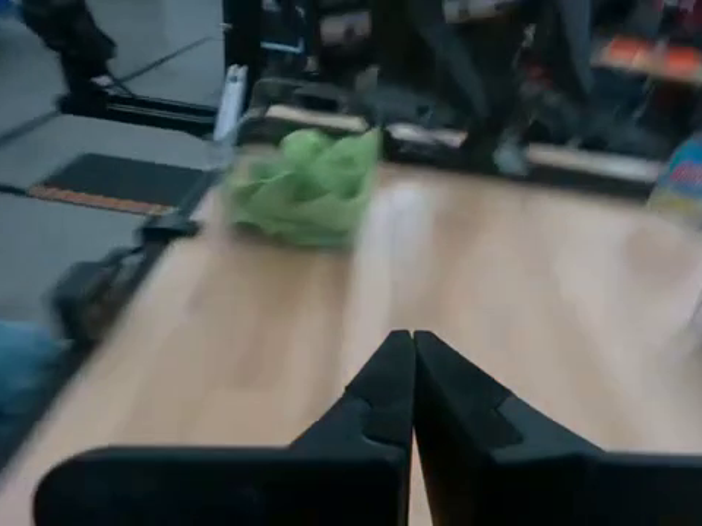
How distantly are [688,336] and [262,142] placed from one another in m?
0.592

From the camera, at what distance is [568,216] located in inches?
25.65

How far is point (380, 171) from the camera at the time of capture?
69.8 cm

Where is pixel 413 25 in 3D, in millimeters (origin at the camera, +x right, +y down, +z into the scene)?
(31, -116, 230)

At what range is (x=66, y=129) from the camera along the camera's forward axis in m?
2.717

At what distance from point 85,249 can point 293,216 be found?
1.637 m

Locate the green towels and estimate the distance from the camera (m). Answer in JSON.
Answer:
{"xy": [307, 184], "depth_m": 0.467}

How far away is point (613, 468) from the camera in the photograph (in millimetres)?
34

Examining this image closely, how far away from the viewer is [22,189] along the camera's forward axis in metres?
2.124

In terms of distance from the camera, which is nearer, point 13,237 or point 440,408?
point 440,408

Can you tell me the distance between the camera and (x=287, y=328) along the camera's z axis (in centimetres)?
40.3

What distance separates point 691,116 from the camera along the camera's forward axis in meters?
3.364

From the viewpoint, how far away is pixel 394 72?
26.1 centimetres

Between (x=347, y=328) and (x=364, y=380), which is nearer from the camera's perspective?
(x=364, y=380)

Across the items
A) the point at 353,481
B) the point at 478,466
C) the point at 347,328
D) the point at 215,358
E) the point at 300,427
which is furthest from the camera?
the point at 347,328

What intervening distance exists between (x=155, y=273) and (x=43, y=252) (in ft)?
5.408

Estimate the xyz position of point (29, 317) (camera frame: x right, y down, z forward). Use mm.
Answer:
(-998, 171, 1495)

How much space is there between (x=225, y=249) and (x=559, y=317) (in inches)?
13.46
